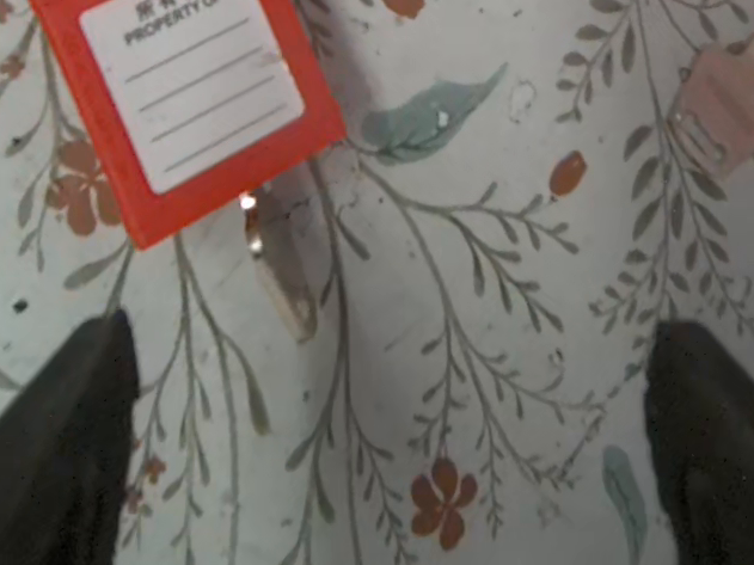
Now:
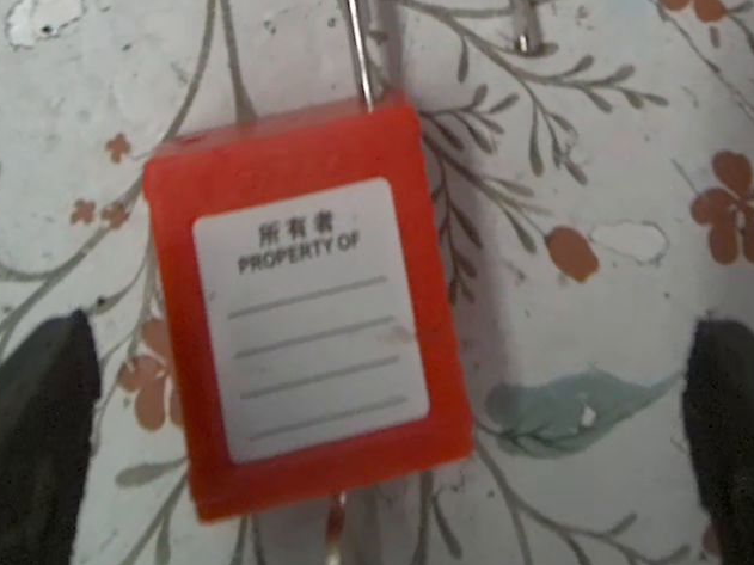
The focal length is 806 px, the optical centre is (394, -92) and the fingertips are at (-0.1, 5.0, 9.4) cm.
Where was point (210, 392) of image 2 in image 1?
[124, 142]
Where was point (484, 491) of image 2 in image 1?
[375, 199]
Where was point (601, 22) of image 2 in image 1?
out of view
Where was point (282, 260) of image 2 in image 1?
[161, 27]
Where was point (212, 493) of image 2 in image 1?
[143, 224]
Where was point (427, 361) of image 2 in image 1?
[295, 72]
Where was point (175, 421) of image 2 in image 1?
[105, 219]
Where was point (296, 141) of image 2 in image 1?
out of view
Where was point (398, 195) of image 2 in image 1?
out of view
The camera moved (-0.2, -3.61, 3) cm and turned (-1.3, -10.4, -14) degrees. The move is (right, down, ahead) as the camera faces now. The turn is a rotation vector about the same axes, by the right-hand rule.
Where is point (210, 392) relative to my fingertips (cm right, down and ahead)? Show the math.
Same point in image 1: (124, 142)
Lens distortion: small
With the camera's turn undone = (124, 142) rotated by (1.3, 10.4, 14) degrees = (236, 61)
Parallax in y = 61 - 392 = -331 px
Pixels from centre = 61 - (-92) = 153 px
Depth = (focal length · move down - pixels from centre · move ahead) / parallax = (806 · (-3.61) - 153 · 3) / (-331) = (-2909.66 - 459) / (-331) = -3368.66 / (-331) = 10.2 cm
Right of the camera ≈ -2.3 cm
Down from the camera ≈ 5.8 cm
From the fingertips = (right, down, depth) - fingertips = (-2.3, 5.8, 10.2) - (-0.1, 5.0, 9.4) = (-2.2, 0.8, 0.8) cm
Between the fingers? maybe
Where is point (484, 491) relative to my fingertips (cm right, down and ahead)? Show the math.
Same point in image 1: (375, 199)
Lens distortion: small
With the camera's turn undone = (375, 199) rotated by (1.3, 10.4, 14) degrees = (453, 184)
Parallax in y = 184 - 491 = -307 px
Pixels from centre = 184 - (-92) = 276 px
Depth = (focal length · move down - pixels from centre · move ahead) / parallax = (806 · (-3.61) - 276 · 3) / (-307) = (-2909.66 - 828) / (-307) = -3737.66 / (-307) = 12.2 cm
Right of the camera ≈ 1.4 cm
Down from the camera ≈ 8.3 cm
From the fingertips = (right, down, depth) - fingertips = (1.4, 8.3, 12.2) - (-0.1, 5.0, 9.4) = (1.5, 3.3, 2.8) cm
Between the fingers? no
